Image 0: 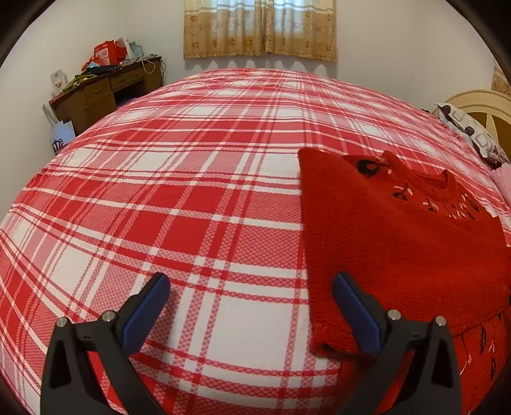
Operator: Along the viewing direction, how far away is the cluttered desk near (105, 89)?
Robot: That's 98.9 centimetres.
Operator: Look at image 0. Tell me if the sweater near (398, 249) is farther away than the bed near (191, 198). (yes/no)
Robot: No.
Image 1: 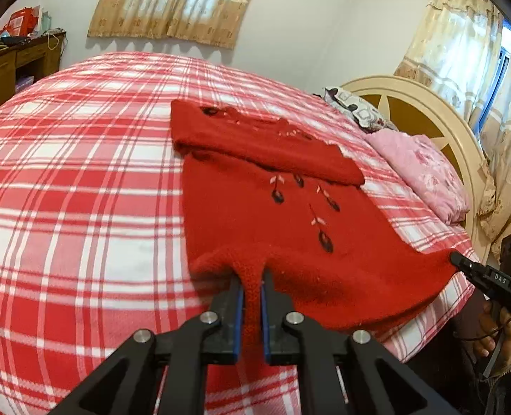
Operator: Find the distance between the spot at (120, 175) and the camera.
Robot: The camera is 22.0 centimetres from the spot at (120, 175).
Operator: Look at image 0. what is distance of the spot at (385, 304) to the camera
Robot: Maybe 9.4 centimetres.
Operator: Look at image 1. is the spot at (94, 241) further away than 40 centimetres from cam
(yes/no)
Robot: No.
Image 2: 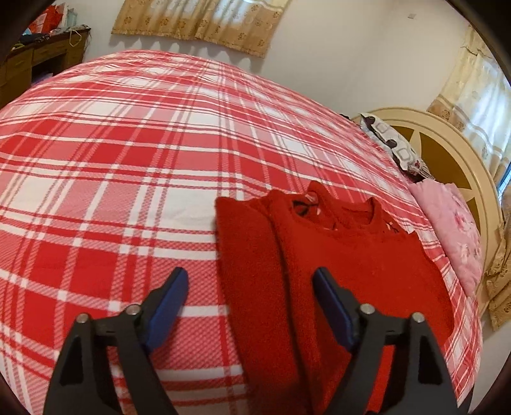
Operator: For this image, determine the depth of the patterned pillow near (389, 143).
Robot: Looks like 86.9 centimetres.
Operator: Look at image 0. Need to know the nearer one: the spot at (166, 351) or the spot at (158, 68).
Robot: The closer one is the spot at (166, 351).
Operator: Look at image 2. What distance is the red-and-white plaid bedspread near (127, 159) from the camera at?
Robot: It's 16.0 centimetres away.
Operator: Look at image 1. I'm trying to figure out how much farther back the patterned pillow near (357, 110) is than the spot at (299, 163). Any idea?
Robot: Just about 76.8 centimetres.
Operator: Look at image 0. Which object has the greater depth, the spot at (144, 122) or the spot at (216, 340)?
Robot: The more distant is the spot at (144, 122).
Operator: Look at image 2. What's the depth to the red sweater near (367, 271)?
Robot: Estimated at 16.7 centimetres.
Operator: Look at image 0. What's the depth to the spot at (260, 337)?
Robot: Looks like 9.7 centimetres.
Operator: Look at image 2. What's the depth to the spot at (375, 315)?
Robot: Around 6.4 centimetres.
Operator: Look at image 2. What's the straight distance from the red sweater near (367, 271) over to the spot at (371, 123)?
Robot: ~128.4 centimetres
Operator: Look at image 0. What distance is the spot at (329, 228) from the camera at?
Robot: Around 13.0 centimetres.
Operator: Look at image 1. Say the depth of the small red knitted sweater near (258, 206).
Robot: Its depth is about 26.1 centimetres.
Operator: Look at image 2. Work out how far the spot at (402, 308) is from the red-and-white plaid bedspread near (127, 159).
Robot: Close to 33.6 centimetres.
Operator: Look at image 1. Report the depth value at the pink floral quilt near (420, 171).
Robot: 68.9 centimetres from the camera.
